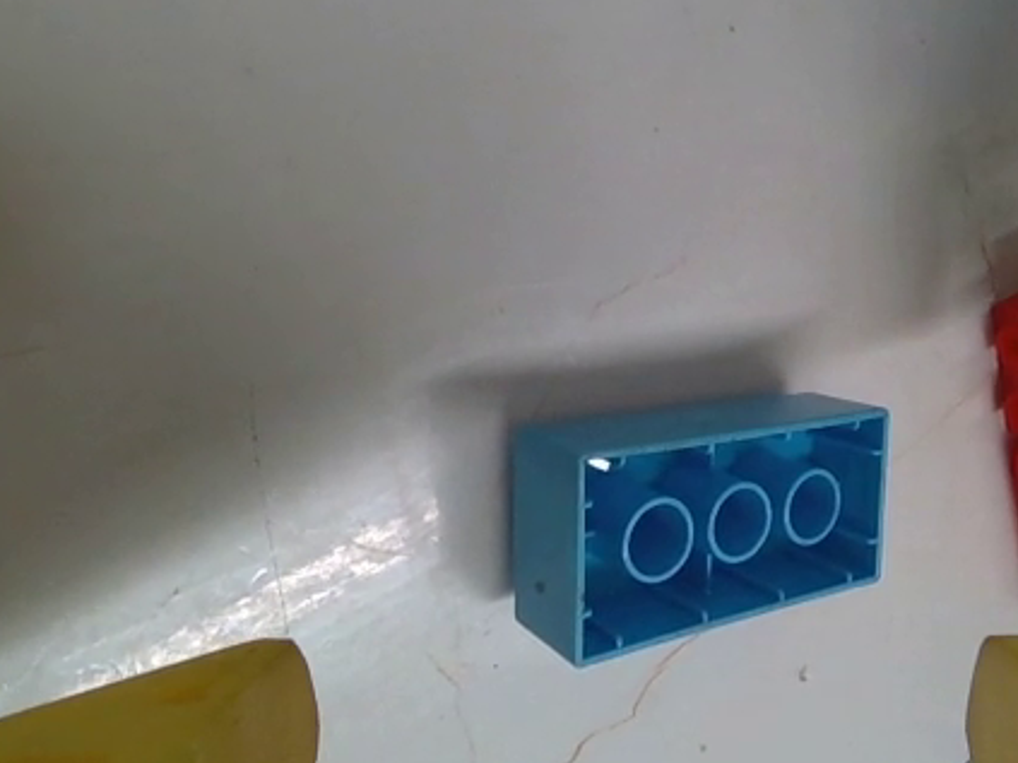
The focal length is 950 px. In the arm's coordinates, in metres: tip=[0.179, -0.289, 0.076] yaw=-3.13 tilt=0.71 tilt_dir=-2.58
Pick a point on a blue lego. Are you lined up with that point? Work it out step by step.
Blue lego: pixel (701, 525)
Where the gripper would land if lowered straight down: (404, 539)
Gap right in the image ≈ 0.040 m
Gap up in the image ≈ 0.000 m
Image right, in the arm's axes = (cos(yaw), sin(yaw)) = (cos(-3.13), sin(-3.13)) = (-1.000, -0.012)
Image up, in the arm's axes = (-sin(yaw), cos(yaw)) = (0.012, -1.000)
Move = gap right × image right + gap up × image up = 0.040 × (-1.000, -0.012) + 0.000 × (0.012, -1.000) = (-0.040, 0.000) m
Goal = tip + move = (0.179, -0.289) + (-0.040, 0.000) = (0.139, -0.289) m
Distance to move = √((-0.040)² + 0.000²) = 0.040 m
Lined up (within 0.02 m)? 0.040 ≥ 0.02, so no
